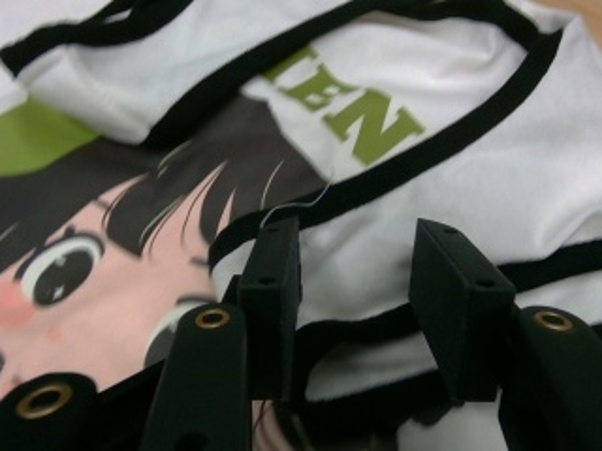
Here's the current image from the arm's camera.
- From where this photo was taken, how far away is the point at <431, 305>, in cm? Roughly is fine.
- It's 8 centimeters away.
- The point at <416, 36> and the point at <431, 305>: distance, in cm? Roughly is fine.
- ~12 centimeters
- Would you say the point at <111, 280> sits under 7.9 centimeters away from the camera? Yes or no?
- no
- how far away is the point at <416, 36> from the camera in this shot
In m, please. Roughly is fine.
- Looks like 0.15 meters.
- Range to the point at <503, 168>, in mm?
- That's 128 millimeters.
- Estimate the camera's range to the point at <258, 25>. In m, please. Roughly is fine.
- Close to 0.15 meters.
